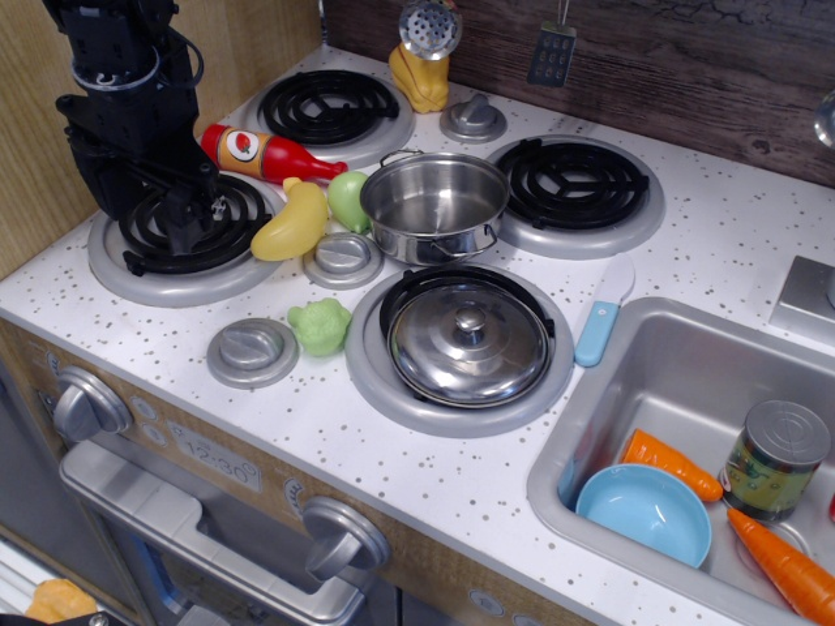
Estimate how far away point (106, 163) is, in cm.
43.7
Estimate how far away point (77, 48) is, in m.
0.356
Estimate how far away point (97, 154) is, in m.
0.428
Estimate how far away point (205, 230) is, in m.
0.453
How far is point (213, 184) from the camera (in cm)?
42.2
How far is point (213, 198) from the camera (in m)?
0.410
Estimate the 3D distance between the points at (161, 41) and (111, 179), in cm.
10.9
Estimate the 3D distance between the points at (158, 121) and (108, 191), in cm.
7.4
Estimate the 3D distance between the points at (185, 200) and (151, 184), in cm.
3.1
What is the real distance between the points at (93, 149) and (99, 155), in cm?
0.6
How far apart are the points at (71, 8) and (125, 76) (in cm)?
3.6
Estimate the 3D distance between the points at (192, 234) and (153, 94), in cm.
8.5
